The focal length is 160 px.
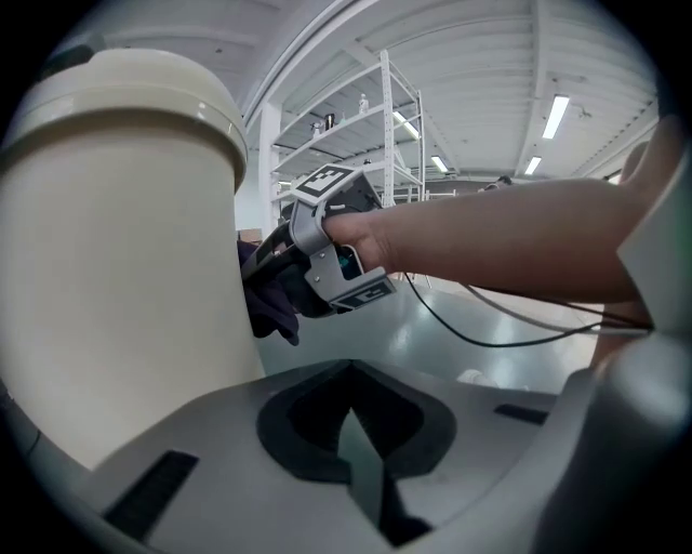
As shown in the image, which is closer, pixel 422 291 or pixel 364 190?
pixel 364 190

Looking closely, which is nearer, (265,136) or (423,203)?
(423,203)

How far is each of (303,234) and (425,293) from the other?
780 mm

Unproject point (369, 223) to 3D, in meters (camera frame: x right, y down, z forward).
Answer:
(0.019, -0.050, 0.143)

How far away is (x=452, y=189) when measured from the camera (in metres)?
4.62

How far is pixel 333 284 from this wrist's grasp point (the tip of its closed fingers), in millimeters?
56

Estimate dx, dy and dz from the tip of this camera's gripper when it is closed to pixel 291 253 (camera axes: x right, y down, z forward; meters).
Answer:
(-0.064, -0.078, 0.046)

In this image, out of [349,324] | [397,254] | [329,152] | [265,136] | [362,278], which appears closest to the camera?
[362,278]

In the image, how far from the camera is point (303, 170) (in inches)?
81.36

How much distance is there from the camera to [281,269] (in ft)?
0.56

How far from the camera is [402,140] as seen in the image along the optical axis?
1191 mm

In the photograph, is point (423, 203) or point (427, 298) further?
point (427, 298)

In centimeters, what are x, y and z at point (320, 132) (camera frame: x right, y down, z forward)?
(-28.7, -153.0, 136.3)

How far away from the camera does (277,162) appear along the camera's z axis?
6.656ft

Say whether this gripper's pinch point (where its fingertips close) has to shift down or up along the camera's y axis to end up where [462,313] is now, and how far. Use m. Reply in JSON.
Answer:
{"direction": "down", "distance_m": 0.086}

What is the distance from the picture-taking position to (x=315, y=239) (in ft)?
0.43

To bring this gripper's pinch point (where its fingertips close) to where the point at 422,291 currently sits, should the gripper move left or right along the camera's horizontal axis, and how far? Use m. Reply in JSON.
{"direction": "right", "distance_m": 0.375}

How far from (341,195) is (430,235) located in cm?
9.3

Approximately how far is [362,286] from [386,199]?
994 millimetres

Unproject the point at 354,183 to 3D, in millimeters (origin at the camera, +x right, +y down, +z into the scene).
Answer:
(6, -96, 151)

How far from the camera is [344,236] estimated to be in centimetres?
14.1

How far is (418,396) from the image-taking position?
0.219 feet

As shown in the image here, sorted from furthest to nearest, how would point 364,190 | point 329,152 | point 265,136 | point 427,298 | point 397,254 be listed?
point 265,136 → point 329,152 → point 427,298 → point 364,190 → point 397,254

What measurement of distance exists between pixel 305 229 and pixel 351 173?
0.07 metres

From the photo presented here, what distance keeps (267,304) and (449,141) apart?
190.22 inches

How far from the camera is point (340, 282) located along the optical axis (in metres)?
0.13

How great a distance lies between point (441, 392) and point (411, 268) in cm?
10.6
